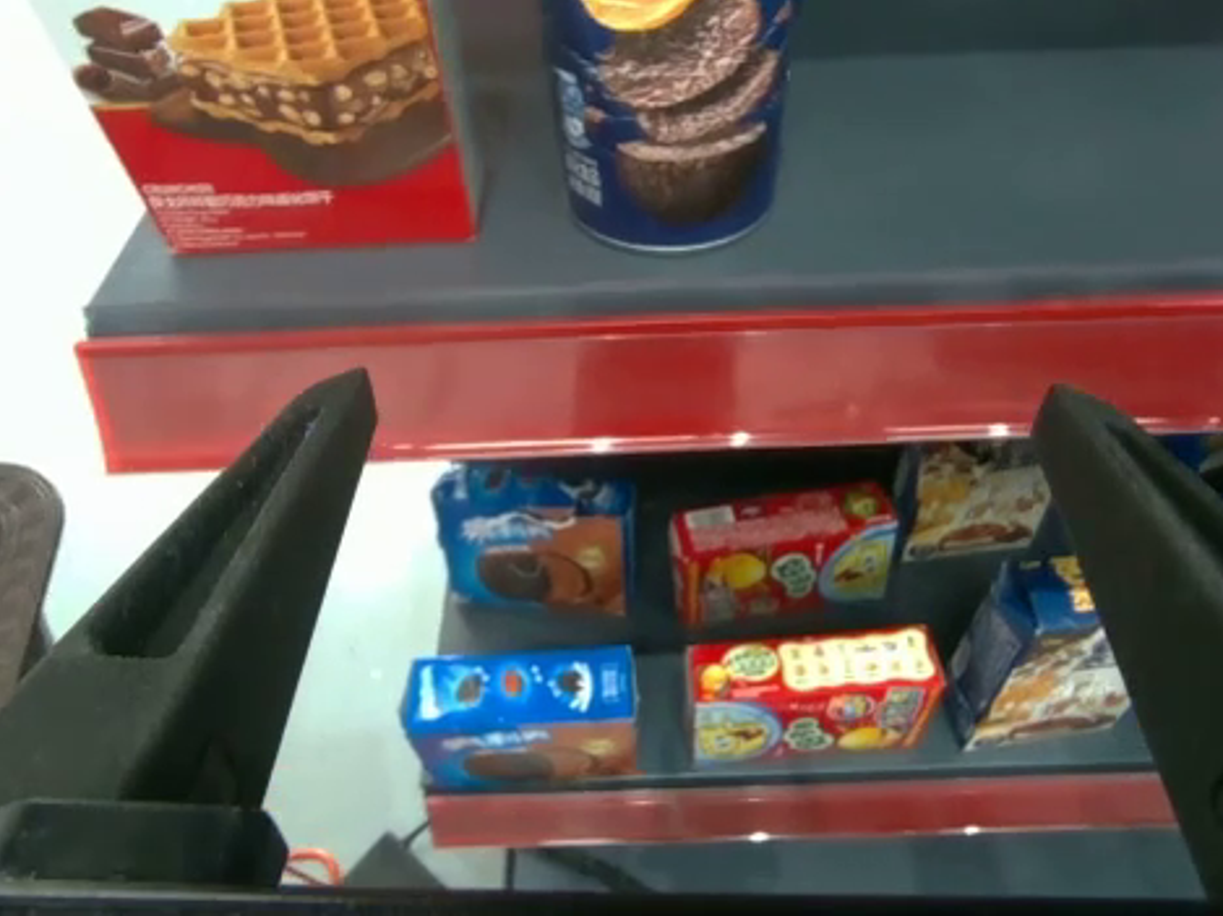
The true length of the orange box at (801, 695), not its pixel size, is 13.6 cm.
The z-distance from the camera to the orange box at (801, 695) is 45.9 cm.
